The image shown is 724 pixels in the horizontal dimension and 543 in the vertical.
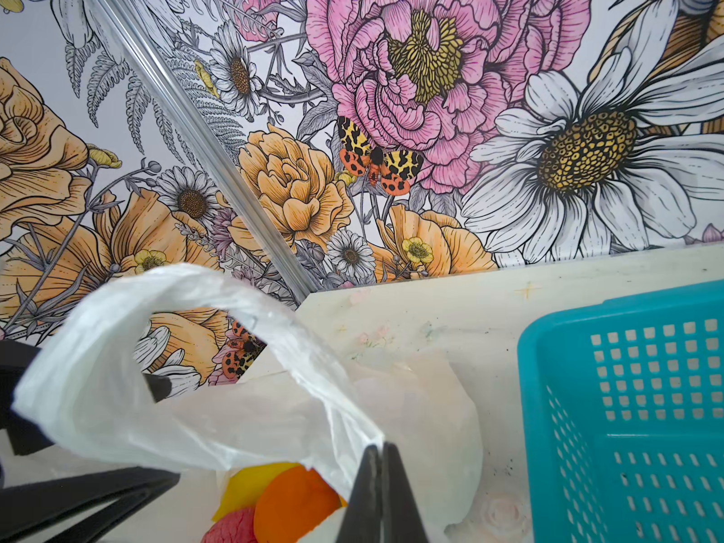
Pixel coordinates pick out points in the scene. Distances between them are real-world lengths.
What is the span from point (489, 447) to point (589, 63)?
38.5 centimetres

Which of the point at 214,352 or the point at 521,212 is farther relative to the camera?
the point at 214,352

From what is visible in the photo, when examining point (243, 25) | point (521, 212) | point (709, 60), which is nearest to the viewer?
point (709, 60)

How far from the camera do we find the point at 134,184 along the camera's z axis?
58.9 cm

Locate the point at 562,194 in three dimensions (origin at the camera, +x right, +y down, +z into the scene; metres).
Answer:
(0.272, -0.096, 0.400)

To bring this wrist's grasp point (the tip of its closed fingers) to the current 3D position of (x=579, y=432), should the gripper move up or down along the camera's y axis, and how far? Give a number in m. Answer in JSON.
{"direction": "down", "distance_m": 0.063}

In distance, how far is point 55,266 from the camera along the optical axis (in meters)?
0.501

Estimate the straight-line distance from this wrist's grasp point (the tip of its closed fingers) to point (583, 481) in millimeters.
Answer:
182

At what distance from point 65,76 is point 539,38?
2.301 ft

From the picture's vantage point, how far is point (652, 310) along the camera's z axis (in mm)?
194

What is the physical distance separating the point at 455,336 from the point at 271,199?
505 millimetres

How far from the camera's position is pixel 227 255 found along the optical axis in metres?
0.699

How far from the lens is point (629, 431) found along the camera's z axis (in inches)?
8.86

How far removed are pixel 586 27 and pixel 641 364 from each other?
31.1cm

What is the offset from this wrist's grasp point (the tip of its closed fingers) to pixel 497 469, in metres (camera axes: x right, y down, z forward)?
(0.119, 0.113, 0.169)

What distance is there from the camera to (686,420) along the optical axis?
0.206 metres

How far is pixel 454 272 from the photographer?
22.47 inches

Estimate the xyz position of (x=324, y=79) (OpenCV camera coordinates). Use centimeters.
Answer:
(-5.6, -27.2, 48.5)

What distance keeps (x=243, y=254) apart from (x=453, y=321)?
50.8cm

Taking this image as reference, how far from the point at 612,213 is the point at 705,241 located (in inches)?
4.10

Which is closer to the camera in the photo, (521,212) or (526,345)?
(526,345)

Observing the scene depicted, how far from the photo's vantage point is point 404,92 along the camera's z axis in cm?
43.4

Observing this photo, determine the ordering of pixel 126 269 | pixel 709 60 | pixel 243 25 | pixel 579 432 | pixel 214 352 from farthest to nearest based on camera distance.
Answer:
pixel 214 352 > pixel 126 269 > pixel 243 25 > pixel 709 60 > pixel 579 432

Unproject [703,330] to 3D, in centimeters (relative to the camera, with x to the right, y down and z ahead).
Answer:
(22.6, 3.6, 18.5)

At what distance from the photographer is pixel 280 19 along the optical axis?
0.468 m

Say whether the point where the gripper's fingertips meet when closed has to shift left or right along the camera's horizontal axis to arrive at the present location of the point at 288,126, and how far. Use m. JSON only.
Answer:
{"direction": "left", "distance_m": 0.135}
